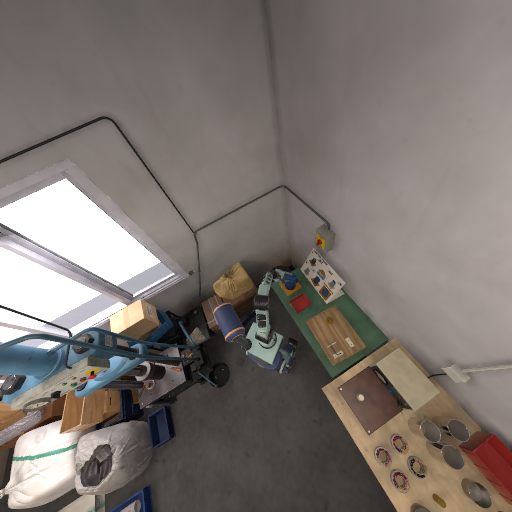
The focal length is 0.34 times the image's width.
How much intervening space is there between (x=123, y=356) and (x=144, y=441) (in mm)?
1313

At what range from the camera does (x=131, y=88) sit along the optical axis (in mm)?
937

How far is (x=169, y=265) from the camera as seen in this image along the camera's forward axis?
6.186ft

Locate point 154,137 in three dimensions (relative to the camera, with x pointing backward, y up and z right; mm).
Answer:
(-1109, 670, -574)

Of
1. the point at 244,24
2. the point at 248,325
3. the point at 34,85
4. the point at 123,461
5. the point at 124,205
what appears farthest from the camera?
the point at 248,325

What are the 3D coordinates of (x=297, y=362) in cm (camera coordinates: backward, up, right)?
(-225.0, -122.3, 47.7)

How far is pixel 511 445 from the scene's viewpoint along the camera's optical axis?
982 millimetres

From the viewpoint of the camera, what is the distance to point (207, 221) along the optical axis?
1.680m

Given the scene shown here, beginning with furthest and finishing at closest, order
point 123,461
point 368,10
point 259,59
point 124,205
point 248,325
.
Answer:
point 248,325, point 123,461, point 124,205, point 259,59, point 368,10

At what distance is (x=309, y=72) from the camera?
0.924 metres

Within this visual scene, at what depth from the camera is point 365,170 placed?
924 mm

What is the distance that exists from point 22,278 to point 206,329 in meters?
2.914

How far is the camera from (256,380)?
2.235 metres

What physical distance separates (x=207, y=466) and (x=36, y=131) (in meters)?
2.873

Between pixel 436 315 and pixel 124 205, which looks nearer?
pixel 436 315

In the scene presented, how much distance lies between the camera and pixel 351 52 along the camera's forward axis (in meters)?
0.716

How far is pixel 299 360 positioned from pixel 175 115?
2489 millimetres

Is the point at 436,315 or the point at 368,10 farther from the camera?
the point at 436,315

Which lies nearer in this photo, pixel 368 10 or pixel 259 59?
pixel 368 10

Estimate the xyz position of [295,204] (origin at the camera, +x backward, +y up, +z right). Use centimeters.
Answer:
(-179.3, 47.1, 36.1)

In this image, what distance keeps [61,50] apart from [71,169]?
1.591 feet

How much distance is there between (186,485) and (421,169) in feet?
9.995

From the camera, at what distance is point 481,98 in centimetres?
49.9
